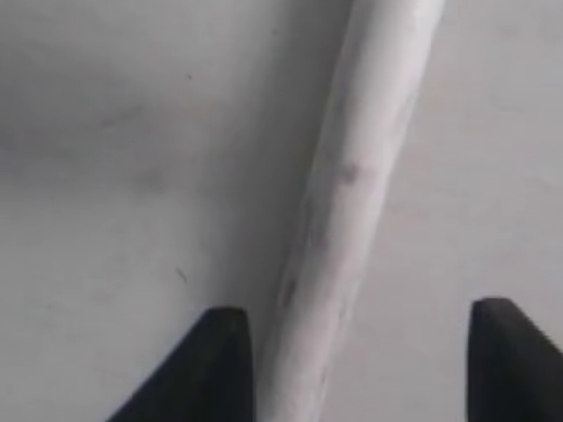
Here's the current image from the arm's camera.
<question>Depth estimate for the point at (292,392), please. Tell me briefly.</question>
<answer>Roughly 17.1 cm.</answer>
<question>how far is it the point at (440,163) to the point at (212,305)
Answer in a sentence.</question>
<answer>My estimate is 5.2 cm.</answer>
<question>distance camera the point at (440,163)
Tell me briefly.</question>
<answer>About 15.3 cm from the camera.</answer>
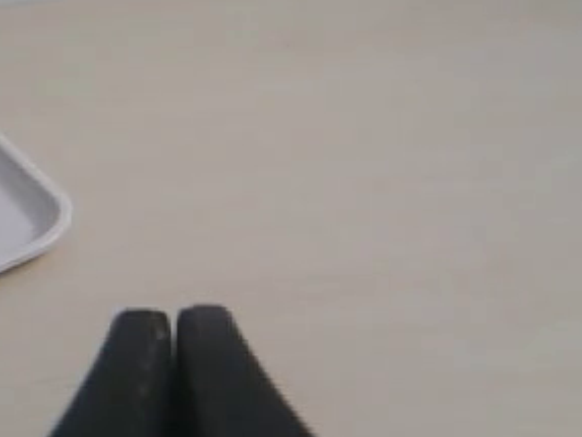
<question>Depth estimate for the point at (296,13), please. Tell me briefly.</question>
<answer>Roughly 66.7 cm.</answer>
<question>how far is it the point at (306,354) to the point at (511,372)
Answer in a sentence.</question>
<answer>My estimate is 7.8 cm.</answer>
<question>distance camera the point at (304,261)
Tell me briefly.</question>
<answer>About 46.0 cm from the camera.</answer>
